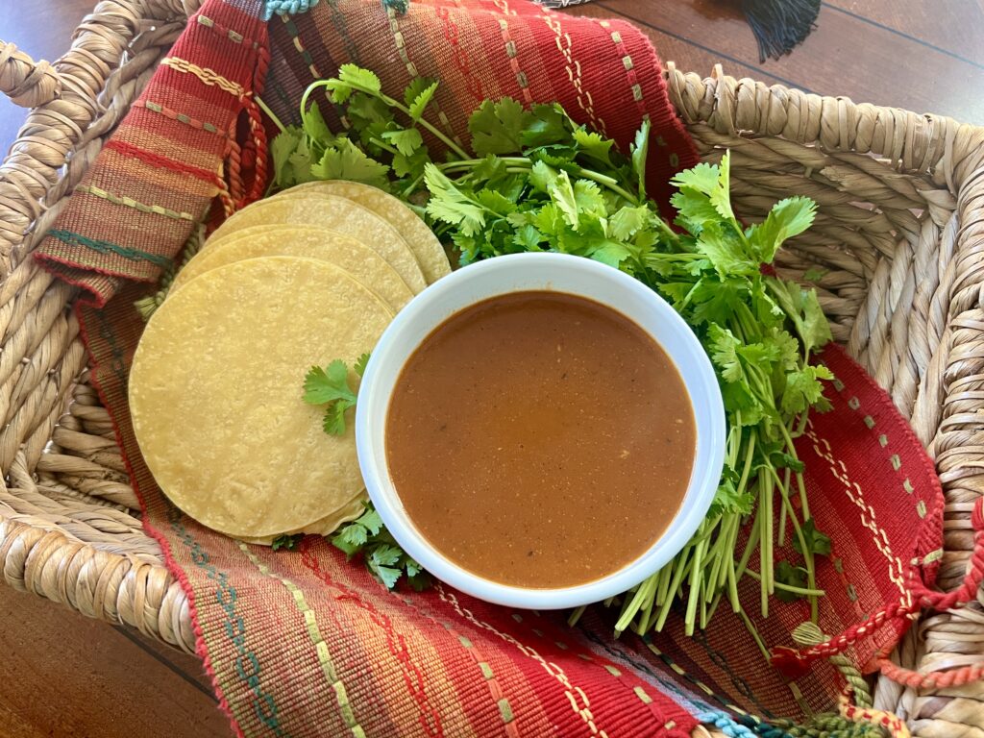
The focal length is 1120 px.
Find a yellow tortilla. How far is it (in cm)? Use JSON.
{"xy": [251, 393], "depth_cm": 51.5}
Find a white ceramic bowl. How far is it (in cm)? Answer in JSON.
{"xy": [562, 282], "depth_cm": 49.3}
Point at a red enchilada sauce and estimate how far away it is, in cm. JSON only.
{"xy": [539, 440], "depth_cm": 47.7}
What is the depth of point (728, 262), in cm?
47.2
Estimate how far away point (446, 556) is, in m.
0.471
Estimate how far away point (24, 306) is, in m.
0.492
